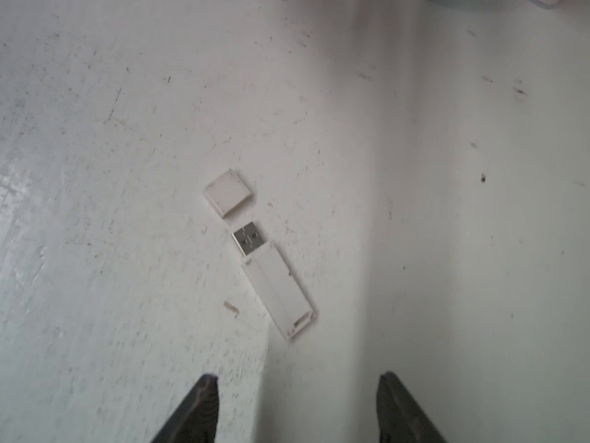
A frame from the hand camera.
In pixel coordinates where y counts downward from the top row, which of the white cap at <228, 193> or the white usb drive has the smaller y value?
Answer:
The white cap.
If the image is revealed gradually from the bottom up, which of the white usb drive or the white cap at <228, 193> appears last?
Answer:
The white cap.
